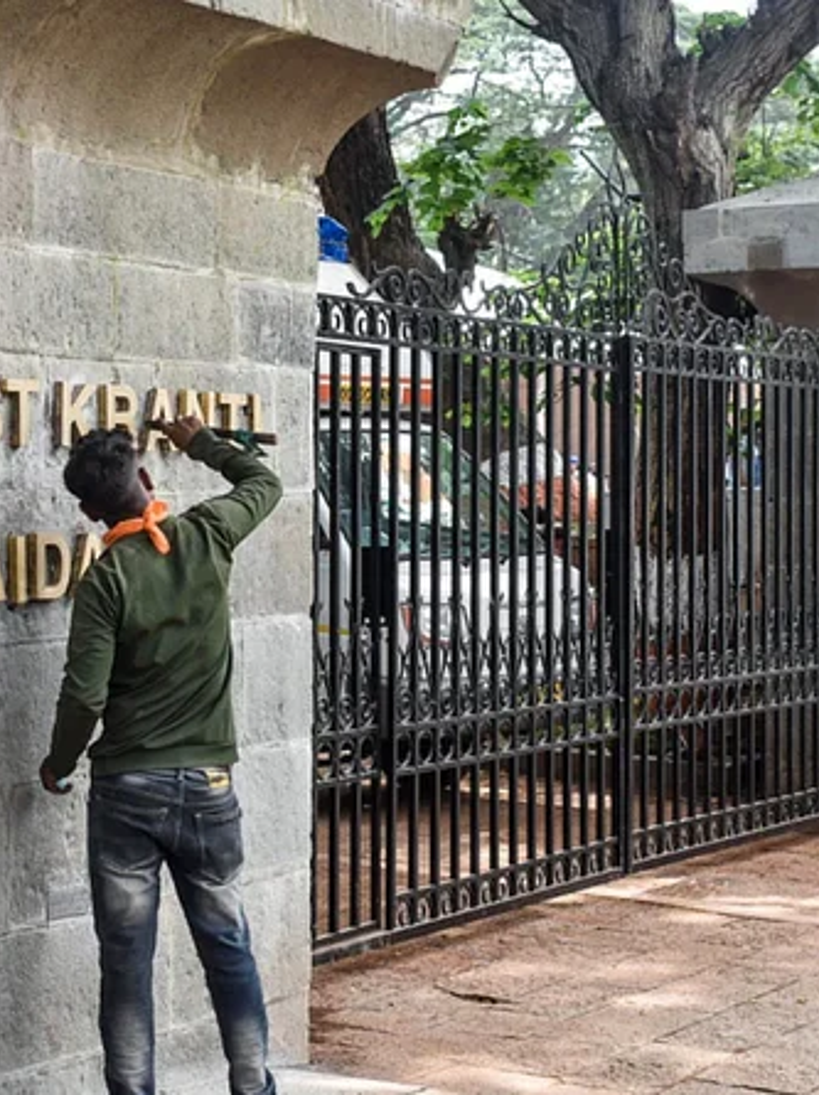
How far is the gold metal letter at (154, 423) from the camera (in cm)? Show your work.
Opposite edges: (161, 387), (160, 452)
True size ≈ 16.1 cm
Apparent size = √((161 - 160)² + (452 - 387)²) = 65 px
Focal length ≈ 2510 px
Distance = focal length · true size / apparent size = 2510 · 16.1 / 65 = 621.7 cm
